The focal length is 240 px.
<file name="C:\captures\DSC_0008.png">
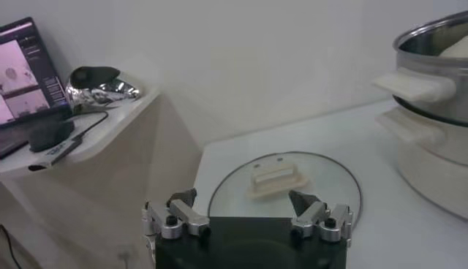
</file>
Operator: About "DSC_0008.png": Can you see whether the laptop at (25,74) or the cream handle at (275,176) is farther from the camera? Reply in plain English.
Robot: Between the laptop at (25,74) and the cream handle at (275,176), the object deeper in the scene is the laptop.
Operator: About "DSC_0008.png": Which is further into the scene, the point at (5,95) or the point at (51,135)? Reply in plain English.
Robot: Comparing the point at (5,95) with the point at (51,135), the object at greater depth is the point at (5,95).
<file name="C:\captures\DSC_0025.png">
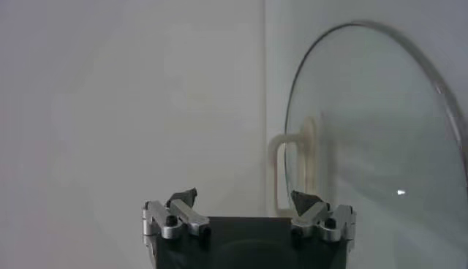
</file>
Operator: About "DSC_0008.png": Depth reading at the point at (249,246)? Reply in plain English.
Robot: The estimated depth of the point at (249,246) from the camera is 13.8 centimeters.
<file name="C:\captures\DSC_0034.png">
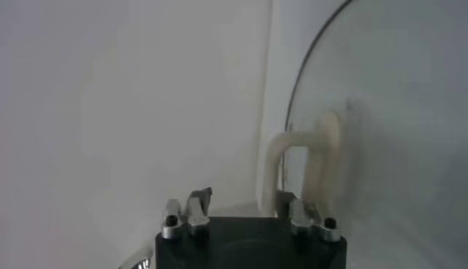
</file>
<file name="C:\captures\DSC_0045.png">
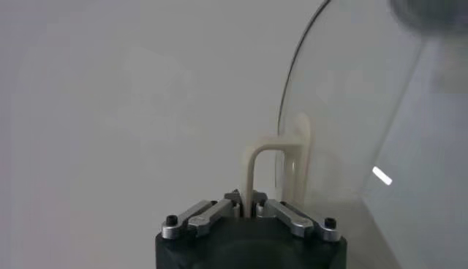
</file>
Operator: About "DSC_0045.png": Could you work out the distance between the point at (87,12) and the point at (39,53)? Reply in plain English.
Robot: The direct distance between the point at (87,12) and the point at (39,53) works out to 15.4 centimeters.
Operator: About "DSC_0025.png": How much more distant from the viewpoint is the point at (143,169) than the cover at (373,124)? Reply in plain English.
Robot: The range offset of the point at (143,169) beyond the cover at (373,124) is 35.2 centimeters.
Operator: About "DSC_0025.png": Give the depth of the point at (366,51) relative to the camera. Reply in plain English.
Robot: The point at (366,51) appears at a camera distance of 18.4 centimeters.
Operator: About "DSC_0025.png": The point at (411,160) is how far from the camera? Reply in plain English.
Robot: The point at (411,160) sits 14.9 centimeters from the camera.
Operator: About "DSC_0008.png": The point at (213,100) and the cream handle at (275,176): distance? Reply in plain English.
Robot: A straight line from the point at (213,100) to the cream handle at (275,176) would be 33.8 centimeters long.
